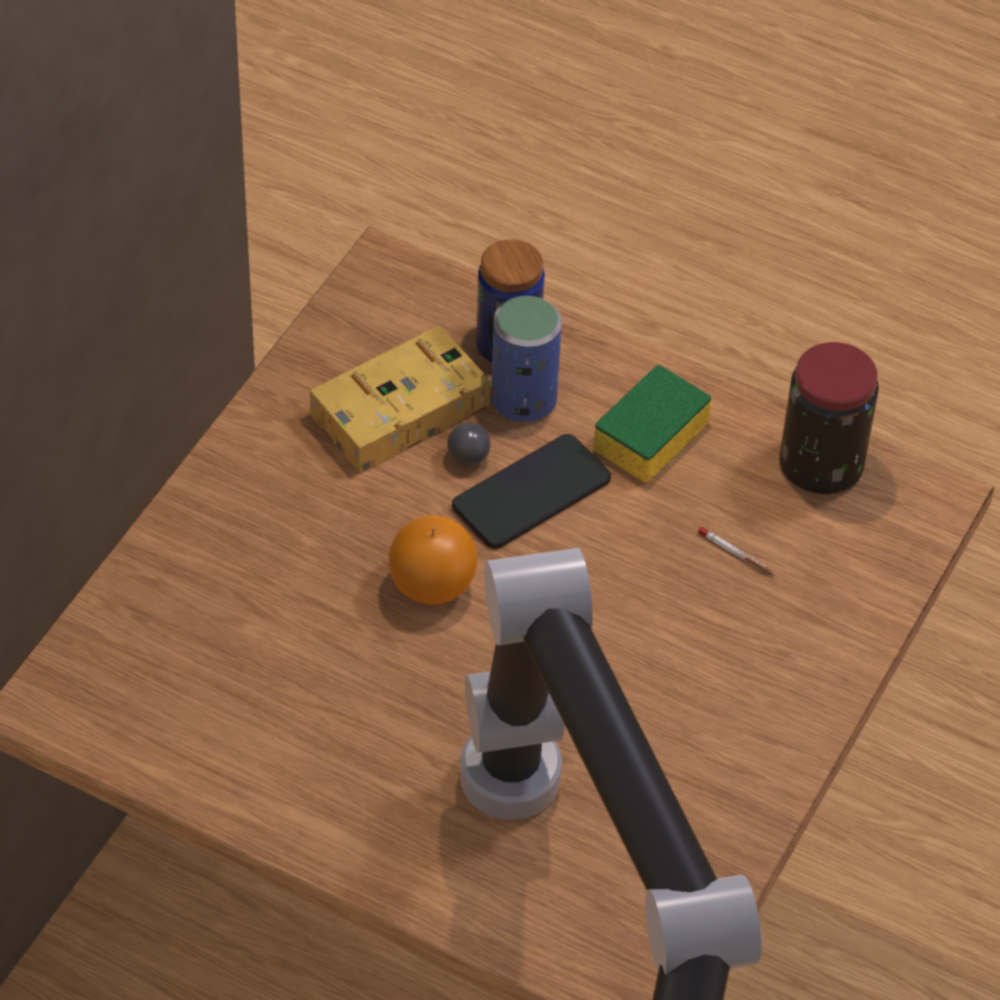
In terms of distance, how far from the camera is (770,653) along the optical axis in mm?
2884

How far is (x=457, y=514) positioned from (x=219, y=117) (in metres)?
0.511

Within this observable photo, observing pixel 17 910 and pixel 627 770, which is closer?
pixel 627 770

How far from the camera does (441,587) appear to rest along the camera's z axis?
286.1cm

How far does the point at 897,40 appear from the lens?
15.127ft

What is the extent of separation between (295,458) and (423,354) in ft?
0.545

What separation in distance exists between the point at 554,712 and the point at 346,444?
0.453m

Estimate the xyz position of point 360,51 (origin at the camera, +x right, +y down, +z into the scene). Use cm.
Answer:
(-20.7, -66.6, 456.5)

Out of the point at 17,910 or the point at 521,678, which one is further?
the point at 17,910

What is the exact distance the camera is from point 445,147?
4444mm

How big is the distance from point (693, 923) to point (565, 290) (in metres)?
2.032

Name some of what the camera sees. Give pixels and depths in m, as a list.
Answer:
- box (399, 398): 3.017 m
- jar (829, 418): 2.910 m

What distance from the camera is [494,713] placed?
2662mm

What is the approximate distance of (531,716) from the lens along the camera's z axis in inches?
104.47

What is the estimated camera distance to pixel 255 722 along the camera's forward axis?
9.252 feet

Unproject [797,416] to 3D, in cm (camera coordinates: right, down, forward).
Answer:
(28.4, -8.0, 293.6)

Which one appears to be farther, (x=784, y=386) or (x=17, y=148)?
(x=784, y=386)

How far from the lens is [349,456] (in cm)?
301.0
